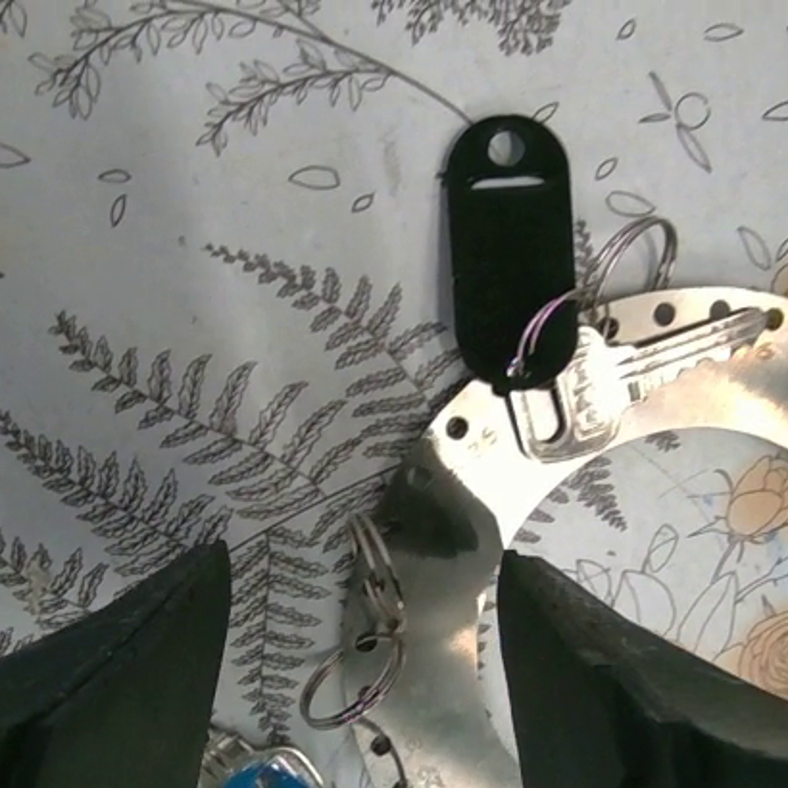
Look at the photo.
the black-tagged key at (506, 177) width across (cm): 2.2
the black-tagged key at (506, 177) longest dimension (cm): 4.8
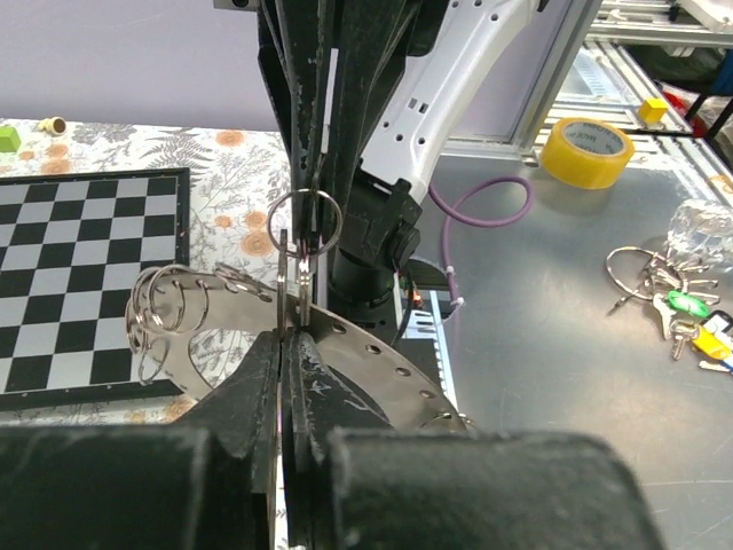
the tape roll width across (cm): 10.3
